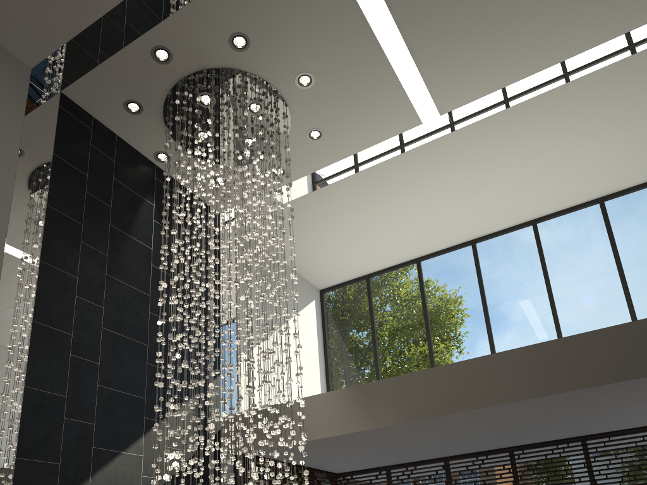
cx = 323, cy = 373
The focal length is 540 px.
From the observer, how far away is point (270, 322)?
300 inches

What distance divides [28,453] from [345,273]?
5.81m

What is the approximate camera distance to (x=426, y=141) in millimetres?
6135

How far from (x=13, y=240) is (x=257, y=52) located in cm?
270

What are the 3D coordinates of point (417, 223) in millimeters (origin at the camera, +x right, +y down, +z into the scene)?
(1314, -2095, 7632)

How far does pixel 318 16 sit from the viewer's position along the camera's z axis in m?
4.65

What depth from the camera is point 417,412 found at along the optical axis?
5368mm

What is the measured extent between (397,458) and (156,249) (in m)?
4.00

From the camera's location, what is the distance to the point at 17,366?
13.8ft

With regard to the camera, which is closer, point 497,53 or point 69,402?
point 69,402

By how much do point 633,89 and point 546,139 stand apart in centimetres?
92

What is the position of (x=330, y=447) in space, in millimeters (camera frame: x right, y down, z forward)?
(77, 858, 6304)

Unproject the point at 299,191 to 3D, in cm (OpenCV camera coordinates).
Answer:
(-30, -227, 681)

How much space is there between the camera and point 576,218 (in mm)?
7437

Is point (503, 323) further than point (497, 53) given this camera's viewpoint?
Yes

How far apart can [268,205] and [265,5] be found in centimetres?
159

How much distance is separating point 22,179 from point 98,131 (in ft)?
4.07

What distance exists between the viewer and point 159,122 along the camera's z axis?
18.4ft

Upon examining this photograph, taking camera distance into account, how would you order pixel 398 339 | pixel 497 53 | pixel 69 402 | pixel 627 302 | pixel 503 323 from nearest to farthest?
pixel 69 402
pixel 497 53
pixel 627 302
pixel 503 323
pixel 398 339

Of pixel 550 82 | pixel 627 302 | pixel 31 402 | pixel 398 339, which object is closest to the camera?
pixel 31 402

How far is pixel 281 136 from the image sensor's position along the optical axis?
5.90 m

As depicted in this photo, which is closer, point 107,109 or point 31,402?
point 31,402

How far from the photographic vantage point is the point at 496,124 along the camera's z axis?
234 inches
